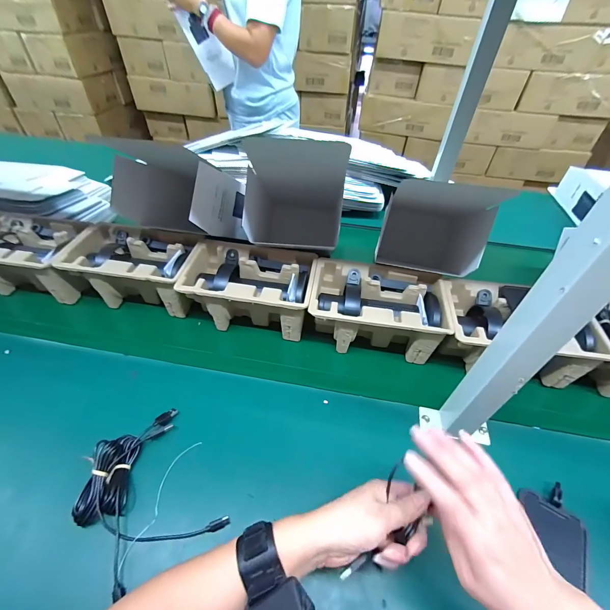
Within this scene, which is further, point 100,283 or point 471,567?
point 100,283

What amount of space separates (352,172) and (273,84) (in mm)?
582

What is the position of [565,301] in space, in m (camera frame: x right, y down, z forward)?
(0.220, -0.003, 0.267)

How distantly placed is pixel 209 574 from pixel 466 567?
0.217 metres

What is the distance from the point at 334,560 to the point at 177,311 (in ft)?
1.528

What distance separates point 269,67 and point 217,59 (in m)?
0.196

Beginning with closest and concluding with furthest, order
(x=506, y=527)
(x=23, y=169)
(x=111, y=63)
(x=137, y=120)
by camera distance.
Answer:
(x=506, y=527)
(x=23, y=169)
(x=111, y=63)
(x=137, y=120)

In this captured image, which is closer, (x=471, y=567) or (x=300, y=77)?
(x=471, y=567)

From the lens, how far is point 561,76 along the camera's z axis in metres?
1.471

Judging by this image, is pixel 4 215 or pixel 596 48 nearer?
pixel 4 215

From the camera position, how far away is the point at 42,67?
163.3 cm

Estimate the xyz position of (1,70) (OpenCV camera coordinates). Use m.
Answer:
(-1.621, -1.254, 1.691)

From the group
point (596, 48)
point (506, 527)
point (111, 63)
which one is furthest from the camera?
point (111, 63)

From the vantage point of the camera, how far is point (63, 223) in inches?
25.06

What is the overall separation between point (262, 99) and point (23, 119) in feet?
5.440

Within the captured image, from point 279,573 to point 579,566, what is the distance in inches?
14.06

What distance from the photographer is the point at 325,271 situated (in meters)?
0.585

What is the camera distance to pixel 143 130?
209.4cm

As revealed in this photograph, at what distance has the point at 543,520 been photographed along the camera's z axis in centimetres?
39.5

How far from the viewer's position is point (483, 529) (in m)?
0.252

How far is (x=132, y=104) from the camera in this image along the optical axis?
1.980m

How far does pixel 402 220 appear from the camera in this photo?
81.4cm

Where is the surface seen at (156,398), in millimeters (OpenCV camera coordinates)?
(-247, 156, 527)
